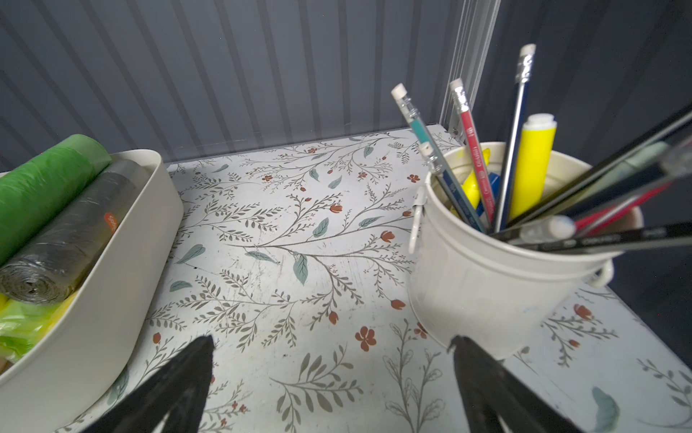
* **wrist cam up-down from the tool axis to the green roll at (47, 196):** 10 mm up
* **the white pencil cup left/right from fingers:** 84 mm to the right
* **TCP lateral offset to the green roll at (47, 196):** 239 mm to the left
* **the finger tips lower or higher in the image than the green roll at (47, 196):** lower
